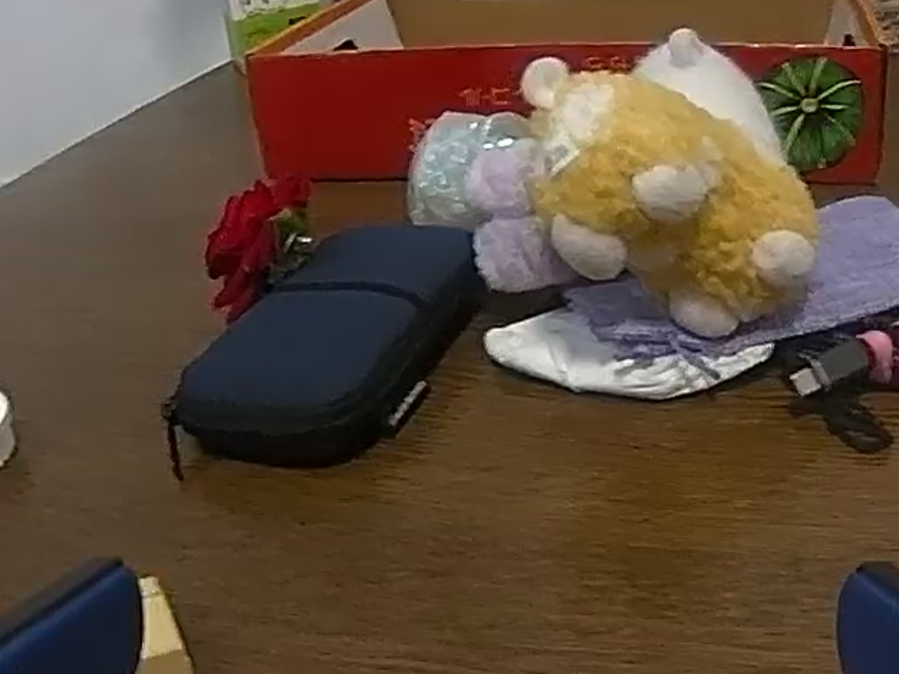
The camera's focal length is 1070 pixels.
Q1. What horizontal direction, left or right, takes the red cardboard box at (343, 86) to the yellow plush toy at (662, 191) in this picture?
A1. right

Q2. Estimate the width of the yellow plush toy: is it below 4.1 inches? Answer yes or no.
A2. yes

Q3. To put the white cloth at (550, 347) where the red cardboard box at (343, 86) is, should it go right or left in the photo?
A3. left

